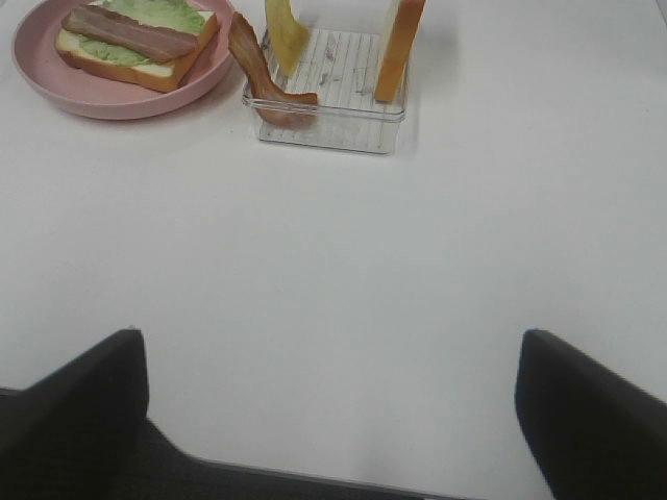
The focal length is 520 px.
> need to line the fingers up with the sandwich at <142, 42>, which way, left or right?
To line up with the sandwich at <142, 42>, the gripper must shift left.
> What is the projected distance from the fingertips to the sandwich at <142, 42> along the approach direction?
The sandwich at <142, 42> lies ahead of the gripper tips, along the gripper axis, by 401 mm.
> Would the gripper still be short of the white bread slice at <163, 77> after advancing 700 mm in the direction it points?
no
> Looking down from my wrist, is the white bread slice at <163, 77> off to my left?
yes
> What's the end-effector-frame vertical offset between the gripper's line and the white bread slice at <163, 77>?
Looking through the wrist camera, the vertical separation between the gripper's forward line and the white bread slice at <163, 77> is 35 mm up.
